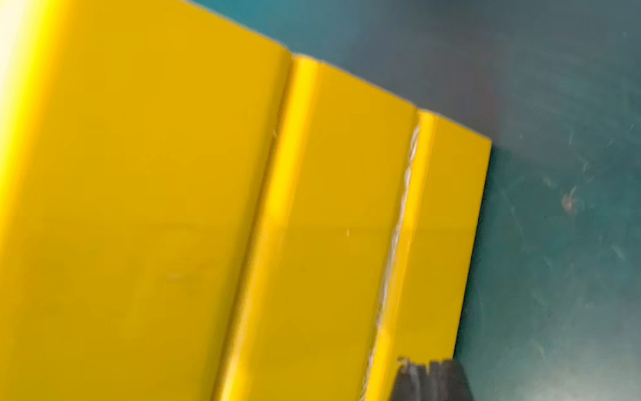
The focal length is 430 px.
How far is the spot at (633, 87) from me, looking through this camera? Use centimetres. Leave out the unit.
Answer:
19.4
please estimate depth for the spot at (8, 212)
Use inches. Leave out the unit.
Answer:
4.9
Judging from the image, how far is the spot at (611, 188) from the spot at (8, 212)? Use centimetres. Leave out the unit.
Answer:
23.8
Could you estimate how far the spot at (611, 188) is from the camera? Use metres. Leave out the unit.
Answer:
0.199
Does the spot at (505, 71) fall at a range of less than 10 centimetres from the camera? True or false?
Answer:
False.
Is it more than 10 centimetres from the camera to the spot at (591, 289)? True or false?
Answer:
True.
